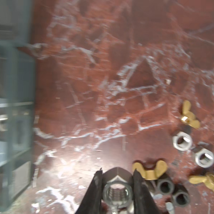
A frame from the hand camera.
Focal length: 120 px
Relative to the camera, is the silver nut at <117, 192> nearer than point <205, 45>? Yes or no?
yes
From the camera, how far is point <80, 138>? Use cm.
Roughly 19.4 centimetres.
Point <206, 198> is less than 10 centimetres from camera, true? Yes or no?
no
